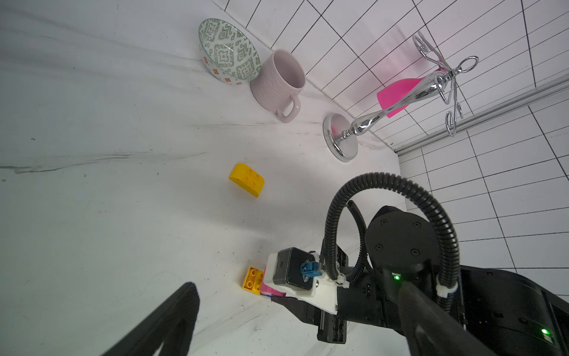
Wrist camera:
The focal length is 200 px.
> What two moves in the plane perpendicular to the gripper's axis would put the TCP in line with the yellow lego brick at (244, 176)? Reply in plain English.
Aligning the claw with the yellow lego brick at (244, 176) in the tool frame takes 90 millimeters left and 70 millimeters down.
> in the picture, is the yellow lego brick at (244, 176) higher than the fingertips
Yes.
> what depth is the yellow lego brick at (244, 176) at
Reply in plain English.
The camera is 359 millimeters from the yellow lego brick at (244, 176).
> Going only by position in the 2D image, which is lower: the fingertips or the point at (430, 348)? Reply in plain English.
The point at (430, 348) is lower in the 2D image.
